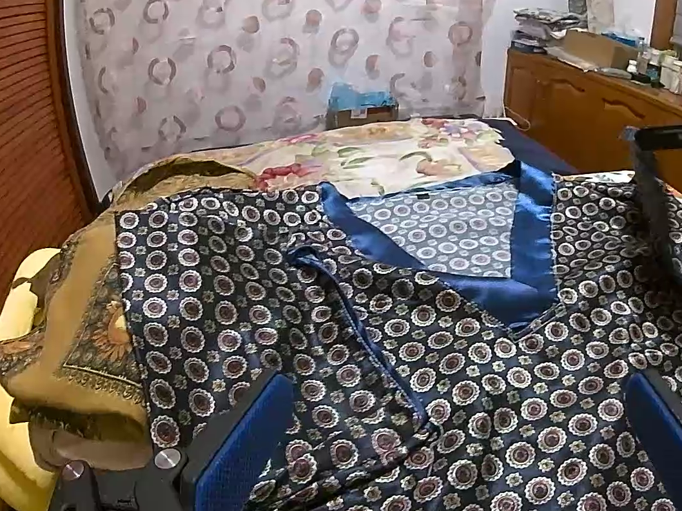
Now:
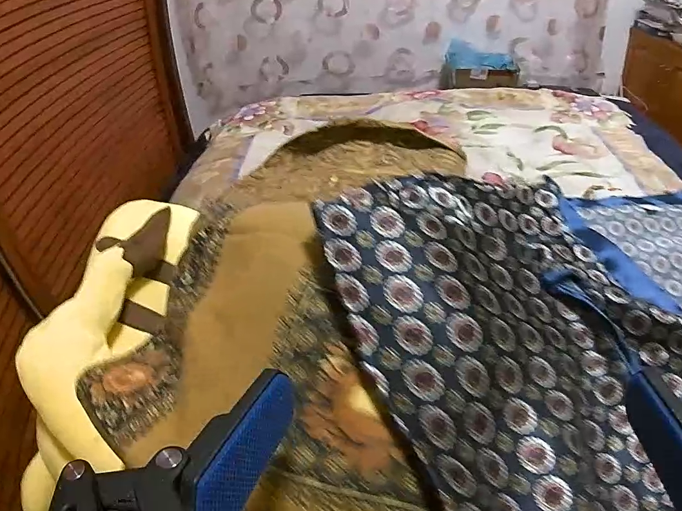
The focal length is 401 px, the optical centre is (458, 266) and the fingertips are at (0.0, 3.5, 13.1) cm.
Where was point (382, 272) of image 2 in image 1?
[147, 249]
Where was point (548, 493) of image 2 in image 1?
[236, 391]
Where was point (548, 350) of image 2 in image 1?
[271, 300]
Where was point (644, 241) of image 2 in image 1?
[408, 220]
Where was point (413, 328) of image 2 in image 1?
[157, 278]
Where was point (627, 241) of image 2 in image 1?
[390, 223]
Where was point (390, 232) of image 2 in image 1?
[158, 225]
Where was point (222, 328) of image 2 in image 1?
[66, 300]
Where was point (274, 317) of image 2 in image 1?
[91, 286]
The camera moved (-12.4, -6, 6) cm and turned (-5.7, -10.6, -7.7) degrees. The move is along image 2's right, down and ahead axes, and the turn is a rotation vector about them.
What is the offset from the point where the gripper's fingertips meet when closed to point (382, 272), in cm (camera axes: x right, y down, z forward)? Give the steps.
Same point in image 1: (147, 249)
Lens distortion: too large to triangulate
Depth by eye ~ 17.1 cm
Right of the camera = (x - centre x) * depth / focal length = (382 - 458) * 17.1 / 401 = -3.2 cm
Down from the camera = (y - centre y) * depth / focal length = (272 - 266) * 17.1 / 401 = 0.3 cm
From the fingertips = (right, down, depth) - fingertips = (-3.2, 0.3, 17.1) - (0.0, 3.5, 13.1) = (-3.2, -3.2, 4.0) cm
Is that point where the fingertips would close? no
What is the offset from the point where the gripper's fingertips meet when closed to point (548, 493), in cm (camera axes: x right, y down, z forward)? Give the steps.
Same point in image 1: (236, 391)
Lens distortion: too large to triangulate
Depth by eye ~ 14.5 cm
Right of the camera ~ 3.8 cm
Down from the camera ~ 9.5 cm
From the fingertips = (right, down, depth) - fingertips = (3.8, 9.5, 14.5) - (0.0, 3.5, 13.1) = (3.8, 6.0, 1.4) cm
Is that point where the fingertips would close? no
